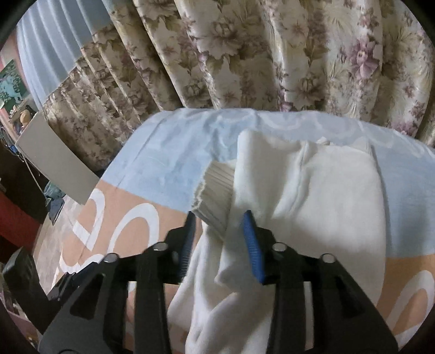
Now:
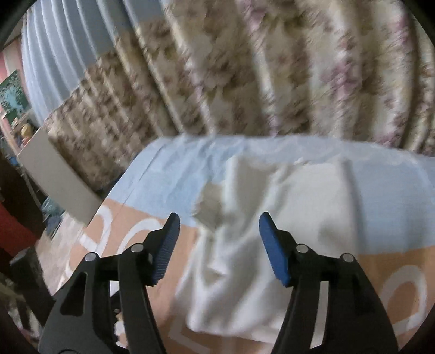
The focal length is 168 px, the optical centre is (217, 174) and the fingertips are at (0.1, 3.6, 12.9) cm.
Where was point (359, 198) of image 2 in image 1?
[384, 189]
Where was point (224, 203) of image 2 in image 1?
[235, 189]
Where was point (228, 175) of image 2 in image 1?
[240, 153]
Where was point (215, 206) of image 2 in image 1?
[223, 193]
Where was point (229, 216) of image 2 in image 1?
[240, 206]
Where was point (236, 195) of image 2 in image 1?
[250, 180]
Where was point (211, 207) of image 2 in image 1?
[217, 194]
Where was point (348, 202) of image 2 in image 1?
[373, 194]
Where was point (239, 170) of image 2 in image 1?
[254, 148]
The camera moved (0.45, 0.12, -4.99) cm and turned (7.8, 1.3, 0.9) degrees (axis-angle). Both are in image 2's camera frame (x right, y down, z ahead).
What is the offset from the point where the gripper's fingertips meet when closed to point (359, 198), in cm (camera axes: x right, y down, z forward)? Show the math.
In image 1: (384, 189)
Lens distortion: too large to triangulate
Depth by eye: about 19.8 cm
Right of the camera: about 23.0 cm
Down from the camera: about 4.0 cm
From the fingertips = (right, down, depth) - fingertips = (23.0, 4.0, 19.8) - (0.1, 3.6, 12.9) = (22.9, 0.4, 6.9) cm
Between the fingers? no
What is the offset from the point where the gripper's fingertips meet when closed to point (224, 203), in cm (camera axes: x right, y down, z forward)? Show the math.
In image 1: (235, 189)
Lens distortion: small
Corrected for the turn = (235, 189) rotated by (-7.8, -1.3, -0.9) degrees = (232, 212)
Shift in y = 212 - 203 = 9 px, too small to triangulate
Depth by eye: about 20.2 cm
Right of the camera = (x - centre x) * depth / focal length = (224 - 217) * 20.2 / 168 = 0.8 cm
Down from the camera = (y - centre y) * depth / focal length = (203 - 174) * 20.2 / 168 = 3.5 cm
From the fingertips = (right, down, depth) - fingertips = (0.8, 3.5, 20.2) - (0.1, 3.6, 12.9) = (0.7, -0.1, 7.3) cm
Between the fingers? no
